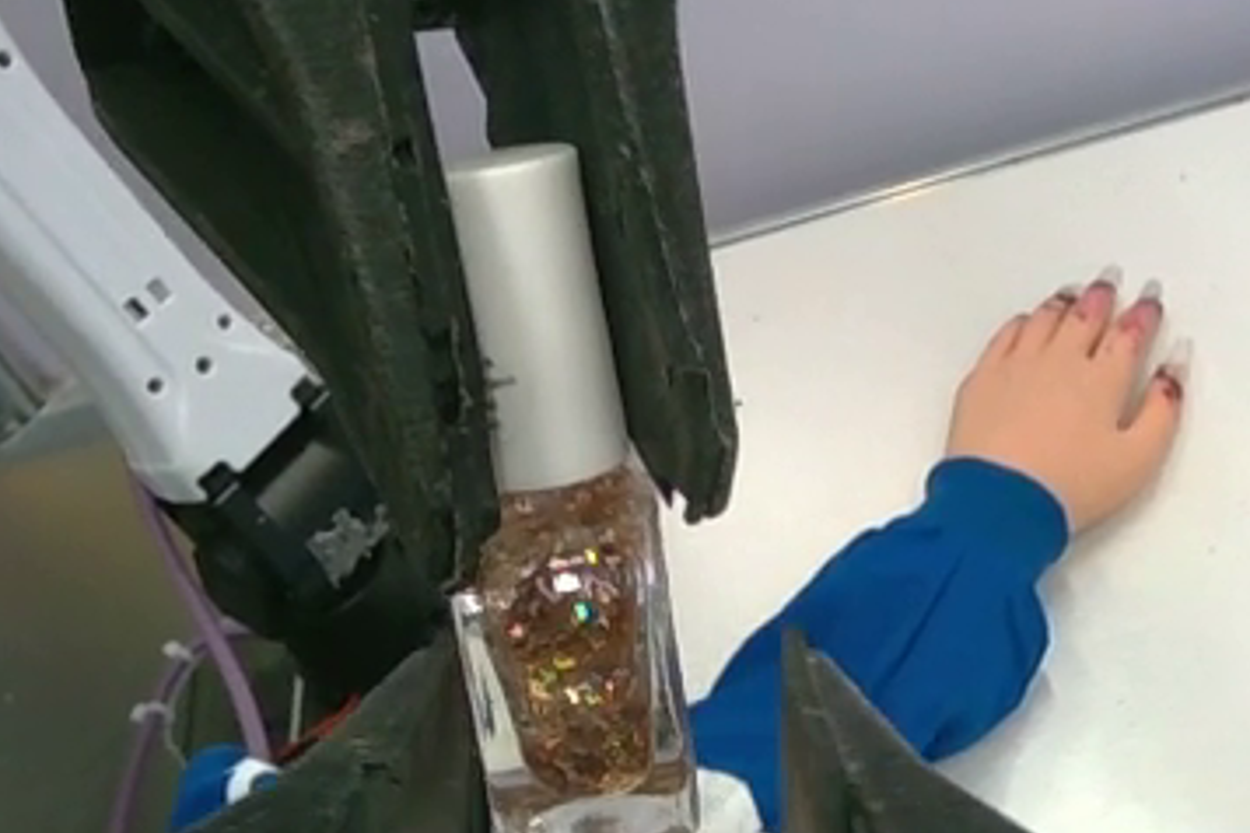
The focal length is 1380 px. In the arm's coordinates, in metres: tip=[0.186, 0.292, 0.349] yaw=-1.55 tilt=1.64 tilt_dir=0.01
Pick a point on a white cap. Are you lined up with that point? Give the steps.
White cap: at (516, 201)
Where the gripper would land if lowered straight down: (621, 679)
Error right in the picture: about 0.006 m, after correcting for the viewing angle (in raw pixels, the point is left of the landing spot)
Error up in the picture: about 0.007 m
Picture right, in the arm's axes = (cos(yaw), sin(yaw)) = (cos(-1.55), sin(-1.55)) = (0.021, -1.000)
Picture up, in the arm's axes = (-sin(yaw), cos(yaw)) = (1.000, 0.021)
Move = error right * picture right + error up * picture up = 0.006 * (0.021, -1.000) + 0.007 * (1.000, 0.021) = (0.007, -0.006) m
Goal = tip + move = (0.186, 0.292) + (0.007, -0.006) = (0.193, 0.286) m
Length of the move = sqrt(0.007^2 + (-0.006)^2) = 0.009 m
Lined up (within 0.02 m)? 0.009 < 0.02, so yes
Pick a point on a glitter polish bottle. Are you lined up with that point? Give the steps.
Glitter polish bottle: at (565, 621)
Where the gripper would land if lowered straight down: (621, 679)
Error right in the picture: about 0.002 m
Error up in the picture: about -0.012 m, after correcting for the viewing angle (in raw pixels, the point is above the landing spot)
Picture right, in the arm's axes = (cos(yaw), sin(yaw)) = (cos(-1.55), sin(-1.55)) = (0.021, -1.000)
Picture up, in the arm's axes = (-sin(yaw), cos(yaw)) = (1.000, 0.021)
Move = error right * picture right + error up * picture up = 0.002 * (0.021, -1.000) + (-0.012) * (1.000, 0.021) = (-0.012, -0.002) m
Goal = tip + move = (0.186, 0.292) + (-0.012, -0.002) = (0.174, 0.290) m
Length of the move = sqrt((-0.012)^2 + (-0.002)^2) = 0.012 m
Lined up (within 0.02 m)? 0.012 < 0.02, so yes
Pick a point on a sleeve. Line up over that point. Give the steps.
Sleeve: at (922, 610)
Where the gripper would land if lowered straight down: (621, 679)
Error right in the picture: about 0.030 m
Error up in the picture: about 0.215 m
Picture right, in the arm's axes = (cos(yaw), sin(yaw)) = (cos(-1.55), sin(-1.55)) = (0.021, -1.000)
Picture up, in the arm's axes = (-sin(yaw), cos(yaw)) = (1.000, 0.021)
Move = error right * picture right + error up * picture up = 0.030 * (0.021, -1.000) + 0.215 * (1.000, 0.021) = (0.216, -0.025) m
Goal = tip + move = (0.186, 0.292) + (0.216, -0.025) = (0.402, 0.267) m
Length of the move = sqrt(0.216^2 + (-0.025)^2) = 0.217 m
Lined up already (within 0.02 m)? 0.217 >= 0.02, so no
